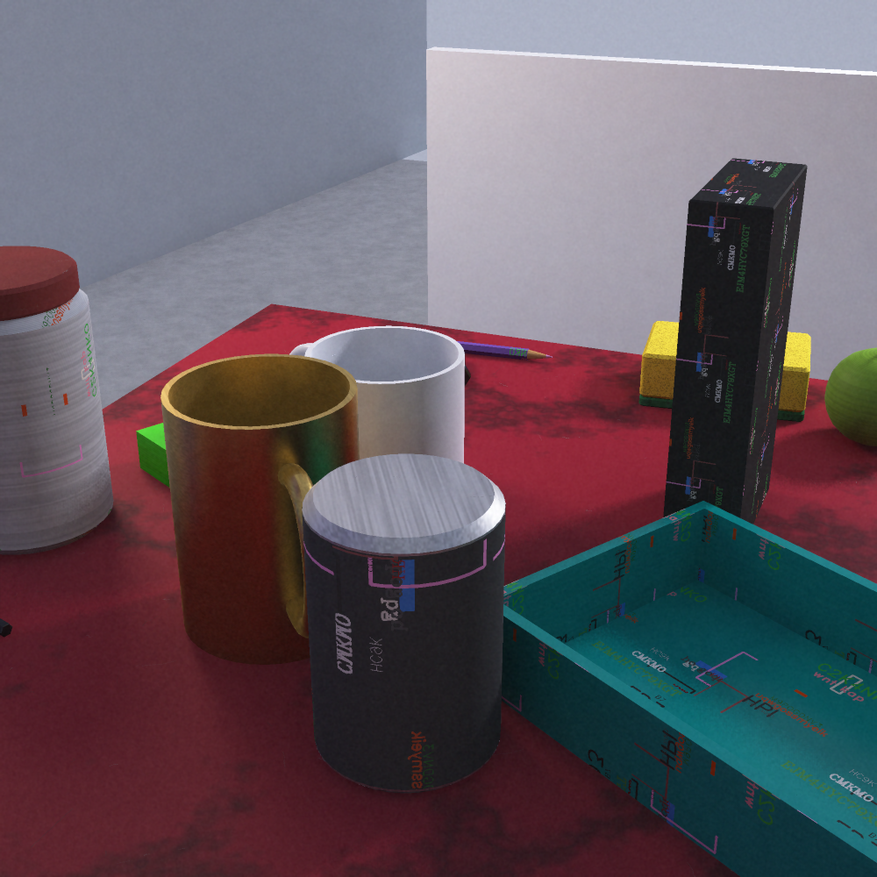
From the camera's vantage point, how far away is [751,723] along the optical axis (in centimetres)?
51.4

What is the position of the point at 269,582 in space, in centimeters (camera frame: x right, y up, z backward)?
(-7.1, -6.1, -54.0)

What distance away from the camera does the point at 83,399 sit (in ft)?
2.07

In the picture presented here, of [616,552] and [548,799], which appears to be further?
[616,552]

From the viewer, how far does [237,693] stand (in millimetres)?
539

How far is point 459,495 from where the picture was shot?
0.46 m

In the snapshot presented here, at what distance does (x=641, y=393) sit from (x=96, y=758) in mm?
432

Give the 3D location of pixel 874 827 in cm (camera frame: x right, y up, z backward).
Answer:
(15.7, -14.0, -46.0)

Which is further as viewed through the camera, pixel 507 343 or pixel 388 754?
pixel 507 343

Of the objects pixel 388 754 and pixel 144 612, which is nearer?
pixel 388 754

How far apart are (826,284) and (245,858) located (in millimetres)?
879

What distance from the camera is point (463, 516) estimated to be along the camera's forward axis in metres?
0.45

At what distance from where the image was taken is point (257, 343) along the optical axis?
915mm

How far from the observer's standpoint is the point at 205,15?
14.077ft

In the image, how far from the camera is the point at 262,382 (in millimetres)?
587

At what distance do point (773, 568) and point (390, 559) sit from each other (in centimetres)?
21.8

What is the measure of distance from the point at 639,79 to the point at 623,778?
0.82m
